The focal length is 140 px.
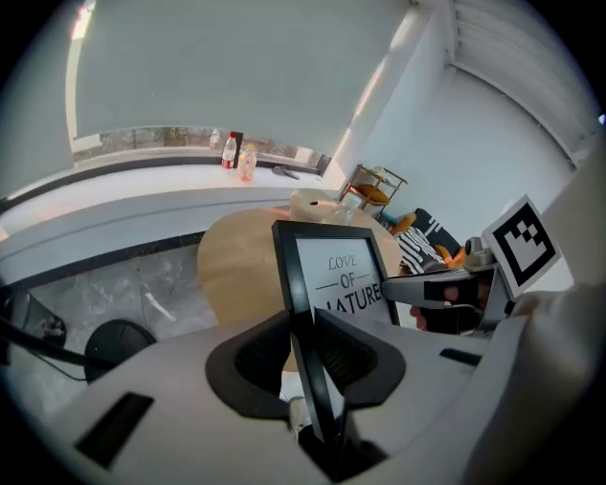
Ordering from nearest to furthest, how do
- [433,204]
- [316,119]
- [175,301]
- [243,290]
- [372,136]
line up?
1. [243,290]
2. [175,301]
3. [316,119]
4. [372,136]
5. [433,204]

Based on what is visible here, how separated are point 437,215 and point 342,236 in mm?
2584

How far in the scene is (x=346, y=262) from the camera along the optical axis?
145 mm

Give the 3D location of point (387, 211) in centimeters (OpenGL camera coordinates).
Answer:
(143.4, 52.0, -223.6)

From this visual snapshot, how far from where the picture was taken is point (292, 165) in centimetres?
126.4

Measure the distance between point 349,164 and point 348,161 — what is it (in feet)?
0.11

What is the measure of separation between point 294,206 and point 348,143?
126.3 cm

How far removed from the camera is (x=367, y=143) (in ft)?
3.78

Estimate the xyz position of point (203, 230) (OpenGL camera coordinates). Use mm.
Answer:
(-605, 74, -779)

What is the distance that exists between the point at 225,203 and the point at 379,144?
1.61 metres

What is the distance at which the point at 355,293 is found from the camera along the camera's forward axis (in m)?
0.14

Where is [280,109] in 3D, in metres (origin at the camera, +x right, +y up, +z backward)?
(-0.149, 0.859, -0.730)

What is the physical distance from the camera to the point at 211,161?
0.79m

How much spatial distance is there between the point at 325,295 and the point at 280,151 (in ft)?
4.68

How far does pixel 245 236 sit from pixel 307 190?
0.32 metres

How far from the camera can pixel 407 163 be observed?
179.3cm

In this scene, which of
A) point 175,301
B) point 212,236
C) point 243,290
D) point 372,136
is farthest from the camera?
point 372,136

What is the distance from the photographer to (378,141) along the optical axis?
4.012 feet

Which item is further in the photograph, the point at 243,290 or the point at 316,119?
the point at 316,119

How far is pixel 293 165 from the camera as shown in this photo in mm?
1269

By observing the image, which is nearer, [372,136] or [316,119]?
[316,119]

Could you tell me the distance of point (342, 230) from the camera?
0.15 m
